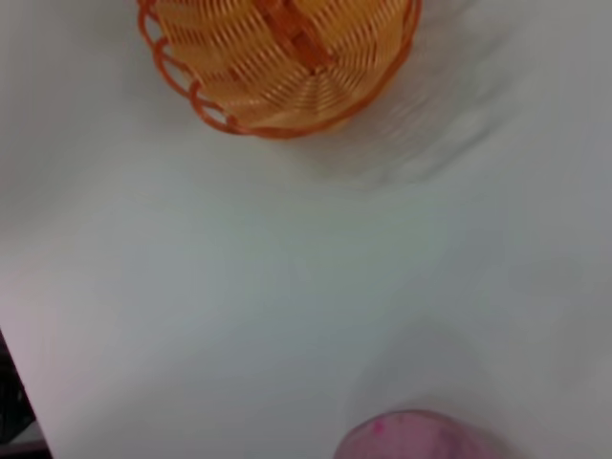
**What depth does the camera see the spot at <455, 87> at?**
Depth: 27.9 cm.

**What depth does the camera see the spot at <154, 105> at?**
Depth: 33.2 cm.

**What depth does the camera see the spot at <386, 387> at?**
Depth: 26.1 cm.

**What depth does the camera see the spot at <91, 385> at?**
Depth: 30.9 cm.

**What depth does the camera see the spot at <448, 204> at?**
Depth: 26.8 cm.

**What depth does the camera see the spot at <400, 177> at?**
Depth: 27.7 cm.

